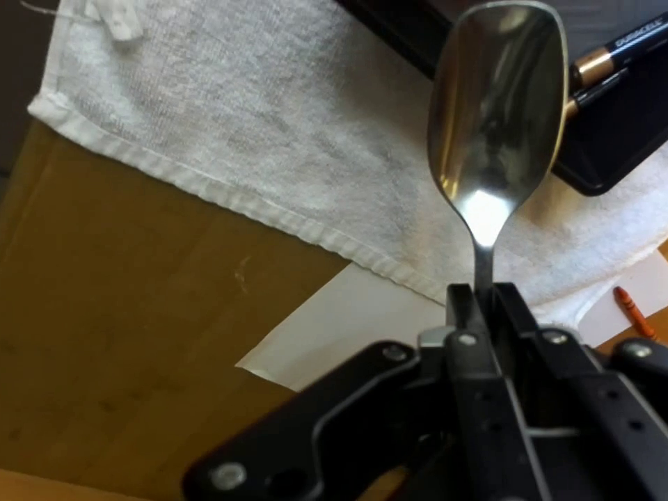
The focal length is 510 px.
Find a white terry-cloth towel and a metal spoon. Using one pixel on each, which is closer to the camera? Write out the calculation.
White terry-cloth towel: at (259, 103), depth ≈ 25.9 cm
Metal spoon: at (499, 78), depth ≈ 15.2 cm
Depths: 15.2 < 25.9
Closer: metal spoon
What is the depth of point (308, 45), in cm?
24.3
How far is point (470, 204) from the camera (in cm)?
16.5
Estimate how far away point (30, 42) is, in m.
0.920
